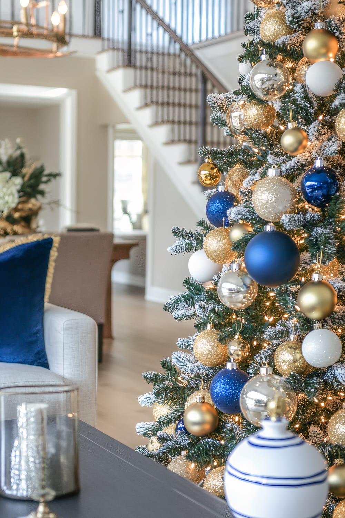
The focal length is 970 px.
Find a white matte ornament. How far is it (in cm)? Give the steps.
Pixel: (322, 348)
Endpoints: (302, 349), (341, 347)
Size in pixels = √((341 − 302)² + (349 − 347)²) = 39 px
True size ≈ 7.0 cm
Depth = focal length × true size ÷ size in pixels = 970 × 7.0 ÷ 39 = 174.1 cm
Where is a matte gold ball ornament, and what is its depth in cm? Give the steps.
Pixel: (317, 298)
Endpoints: (316, 319), (318, 273)
Size in pixels = √((318 − 316)² + (319 − 273)²) = 46 px
True size ≈ 8.3 cm
Depth = focal length × true size ÷ size in pixels = 970 × 8.3 ÷ 46 = 175.0 cm
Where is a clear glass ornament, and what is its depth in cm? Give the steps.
Pixel: (269, 78)
Endpoints: (268, 100), (270, 58)
Size in pixels = √((270 − 268)² + (100 − 58)²) = 42 px
True size ≈ 7.9 cm
Depth = focal length × true size ÷ size in pixels = 970 × 7.9 ÷ 42 = 182.5 cm
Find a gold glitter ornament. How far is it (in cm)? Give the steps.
Pixel: (273, 195)
Endpoints: (269, 220), (277, 167)
Size in pixels = √((277 − 269)² + (220 − 167)²) = 54 px
True size ≈ 9.9 cm
Depth = focal length × true size ÷ size in pixels = 970 × 9.9 ÷ 54 = 177.8 cm
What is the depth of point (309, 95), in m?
1.853
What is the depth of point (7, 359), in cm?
237.3
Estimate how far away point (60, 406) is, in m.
1.437
